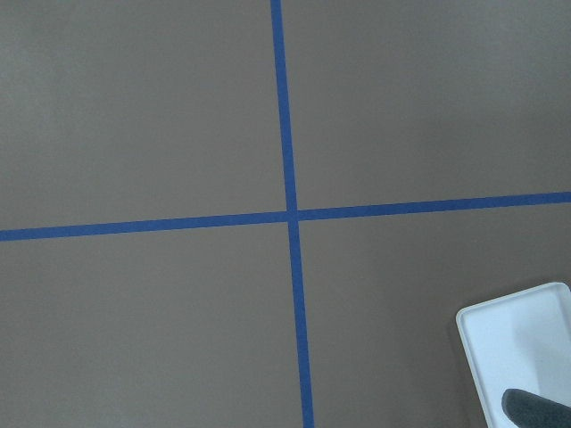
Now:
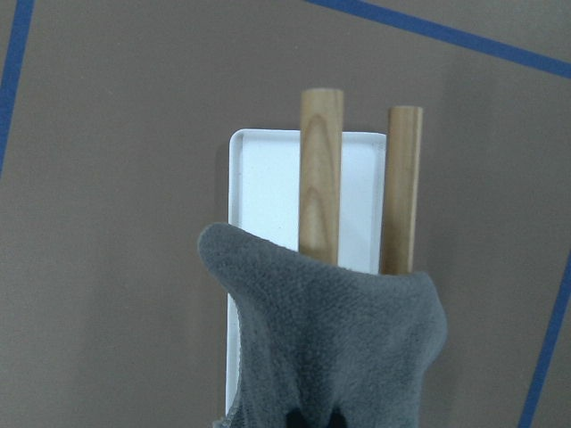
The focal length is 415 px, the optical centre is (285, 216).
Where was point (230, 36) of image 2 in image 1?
[430, 249]
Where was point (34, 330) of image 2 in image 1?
out of view
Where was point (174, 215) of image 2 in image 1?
[430, 383]
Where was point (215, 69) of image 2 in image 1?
[427, 274]
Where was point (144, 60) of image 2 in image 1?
[380, 283]
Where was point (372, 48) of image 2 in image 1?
[527, 224]
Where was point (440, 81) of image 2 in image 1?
out of view
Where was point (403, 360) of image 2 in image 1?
out of view
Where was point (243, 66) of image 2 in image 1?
[445, 266]
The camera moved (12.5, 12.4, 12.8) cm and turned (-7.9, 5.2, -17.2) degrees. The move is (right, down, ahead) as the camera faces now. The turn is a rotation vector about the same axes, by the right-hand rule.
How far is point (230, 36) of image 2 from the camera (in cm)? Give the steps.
Match in image 1: (430, 249)
Lens distortion: small
Without the rotation = (430, 249) rotated by (7.9, -5.2, 17.2) degrees = (381, 227)
Disparity in y = 227 - 36 = 191 px
Pixels from centre = 227 - 216 = 11 px
Depth = (focal length * move down - pixels from centre * move ahead) / disparity = (415 * 12.4 - 11 * 12.8) / 191 = (5146 - 140.8) / 191 = 5005.2 / 191 = 26.2 cm
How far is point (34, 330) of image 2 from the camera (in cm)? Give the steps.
Match in image 1: out of view, so can't triangulate
Depth by eye ~ 26.8 cm
